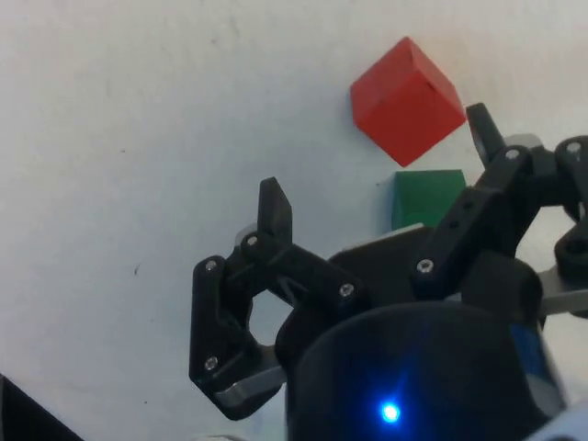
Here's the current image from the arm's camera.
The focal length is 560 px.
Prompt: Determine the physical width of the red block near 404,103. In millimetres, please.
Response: 60 mm.

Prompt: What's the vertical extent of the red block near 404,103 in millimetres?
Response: 50 mm.

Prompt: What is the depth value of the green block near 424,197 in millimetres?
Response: 396 mm.

